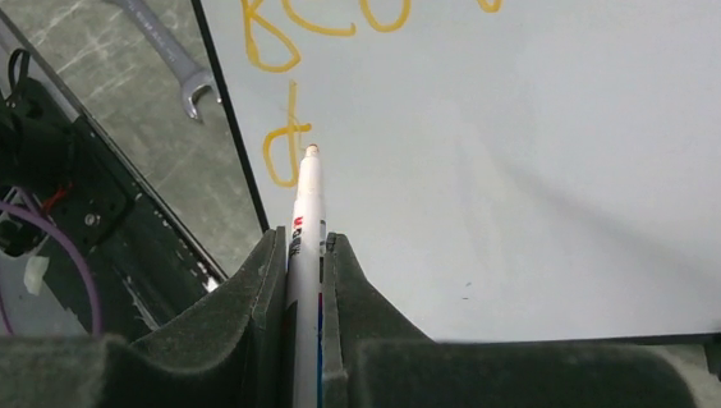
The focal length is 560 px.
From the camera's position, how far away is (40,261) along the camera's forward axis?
49.3 cm

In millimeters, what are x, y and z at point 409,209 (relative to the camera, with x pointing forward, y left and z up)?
(320, -28, -3)

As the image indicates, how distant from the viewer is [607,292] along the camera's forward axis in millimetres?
315

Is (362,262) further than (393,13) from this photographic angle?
Yes

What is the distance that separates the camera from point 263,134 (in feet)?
1.05

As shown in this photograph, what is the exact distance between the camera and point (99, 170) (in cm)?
48.8

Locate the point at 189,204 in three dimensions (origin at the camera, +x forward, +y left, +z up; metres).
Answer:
(0.464, 0.145, 0.000)

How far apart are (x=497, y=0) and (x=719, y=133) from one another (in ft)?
0.39

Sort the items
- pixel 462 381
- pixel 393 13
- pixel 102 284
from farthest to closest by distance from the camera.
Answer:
pixel 102 284 > pixel 393 13 > pixel 462 381

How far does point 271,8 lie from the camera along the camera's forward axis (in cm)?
29.1

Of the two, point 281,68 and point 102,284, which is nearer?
point 281,68

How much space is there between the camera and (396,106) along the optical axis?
293 mm

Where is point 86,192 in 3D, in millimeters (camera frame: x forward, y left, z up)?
(488, 249, 10)

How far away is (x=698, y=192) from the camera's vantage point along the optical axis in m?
0.28

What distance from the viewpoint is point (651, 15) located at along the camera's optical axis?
24.6 centimetres

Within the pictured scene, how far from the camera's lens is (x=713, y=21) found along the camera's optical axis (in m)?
0.24

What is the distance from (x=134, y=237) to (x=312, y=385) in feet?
1.38

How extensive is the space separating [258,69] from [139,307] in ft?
0.84

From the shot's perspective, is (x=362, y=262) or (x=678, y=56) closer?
(x=678, y=56)

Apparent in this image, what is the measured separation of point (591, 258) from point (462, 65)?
12.9cm

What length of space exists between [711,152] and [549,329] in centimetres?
12.7

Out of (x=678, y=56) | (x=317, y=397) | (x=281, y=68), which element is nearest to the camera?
(x=317, y=397)

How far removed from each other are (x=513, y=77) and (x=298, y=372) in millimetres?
212
